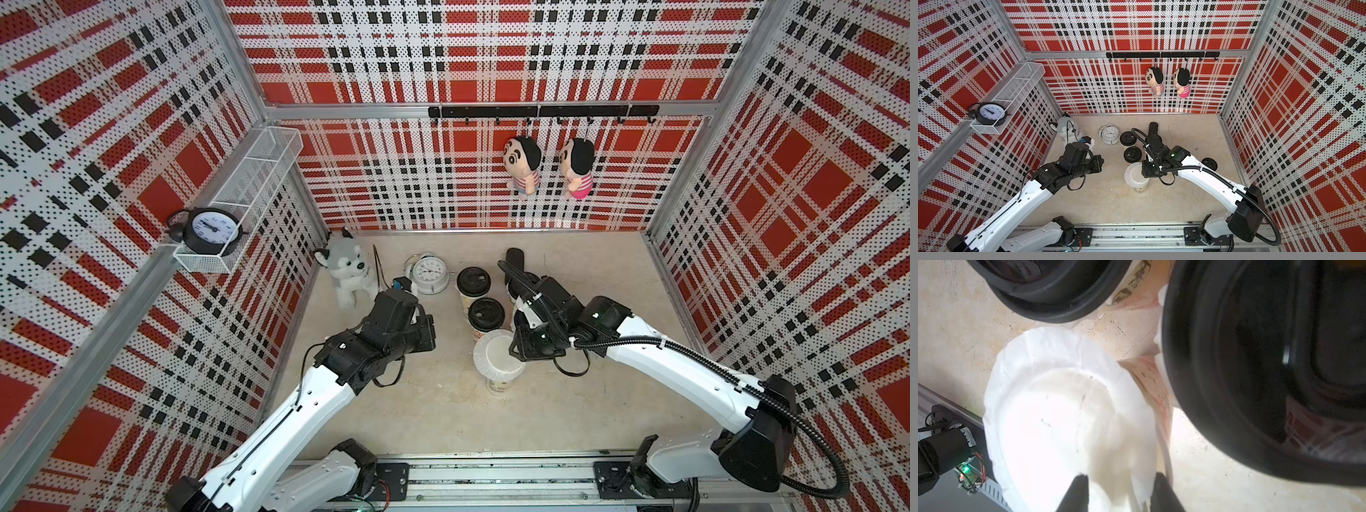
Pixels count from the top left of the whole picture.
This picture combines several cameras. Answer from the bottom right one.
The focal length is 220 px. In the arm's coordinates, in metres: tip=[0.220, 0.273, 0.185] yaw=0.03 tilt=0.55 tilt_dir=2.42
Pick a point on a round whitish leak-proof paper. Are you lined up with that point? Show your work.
Round whitish leak-proof paper: at (1068, 411)
Where the gripper would land: (1181, 398)
Gap right in the picture ≈ -0.029 m
Gap up in the picture ≈ 0.029 m, after correcting for the viewing angle (in raw pixels, the point is below the landing spot)
Picture right, in the arm's axes = (cos(yaw), sin(yaw)) = (cos(0.03), sin(0.03)) = (1.000, 0.030)
Picture up, in the arm's axes = (-sin(yaw), cos(yaw)) = (-0.030, 1.000)
Move = gap right × picture right + gap up × picture up = -0.029 × (1.000, 0.030) + 0.029 × (-0.030, 1.000) = (-0.030, 0.028) m
Target = tip + move = (0.220, 0.273) + (-0.030, 0.028) = (0.190, 0.301) m
Length of the move = √((-0.030)² + 0.028²) = 0.041 m
Lined up (within 0.02 m)? 0.041 ≥ 0.02, so no
